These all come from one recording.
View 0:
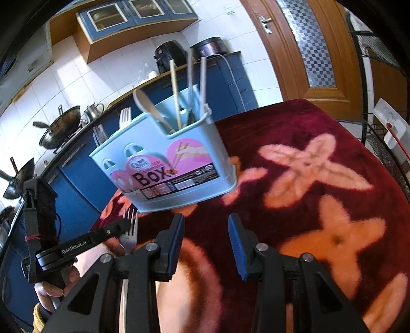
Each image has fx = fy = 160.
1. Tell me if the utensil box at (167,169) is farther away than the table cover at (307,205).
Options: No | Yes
Yes
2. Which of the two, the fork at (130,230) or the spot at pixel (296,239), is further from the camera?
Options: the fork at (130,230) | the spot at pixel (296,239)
the fork at (130,230)
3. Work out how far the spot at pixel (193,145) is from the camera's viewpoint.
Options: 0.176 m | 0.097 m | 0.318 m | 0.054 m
0.176 m
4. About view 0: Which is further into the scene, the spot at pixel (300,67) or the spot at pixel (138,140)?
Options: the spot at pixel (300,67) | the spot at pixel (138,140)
the spot at pixel (300,67)
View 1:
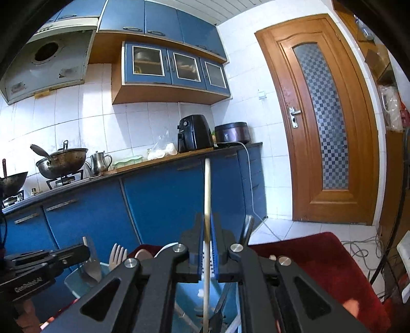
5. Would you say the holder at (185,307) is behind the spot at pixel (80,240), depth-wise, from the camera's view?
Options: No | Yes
No
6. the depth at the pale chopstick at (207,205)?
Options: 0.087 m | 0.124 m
0.124 m
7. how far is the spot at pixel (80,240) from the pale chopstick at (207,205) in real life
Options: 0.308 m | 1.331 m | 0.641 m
0.641 m
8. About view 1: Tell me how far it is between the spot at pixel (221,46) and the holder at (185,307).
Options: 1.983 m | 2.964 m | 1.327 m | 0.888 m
1.983 m
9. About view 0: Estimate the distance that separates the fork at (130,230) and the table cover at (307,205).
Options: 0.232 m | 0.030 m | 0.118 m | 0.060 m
0.232 m
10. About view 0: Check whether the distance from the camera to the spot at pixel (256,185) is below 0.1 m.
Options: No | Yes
No
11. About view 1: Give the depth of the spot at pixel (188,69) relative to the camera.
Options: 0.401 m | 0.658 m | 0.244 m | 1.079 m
1.079 m
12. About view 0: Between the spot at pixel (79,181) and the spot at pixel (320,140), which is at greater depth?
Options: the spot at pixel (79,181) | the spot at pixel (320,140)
the spot at pixel (79,181)
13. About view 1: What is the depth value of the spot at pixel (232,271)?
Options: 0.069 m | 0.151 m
0.069 m
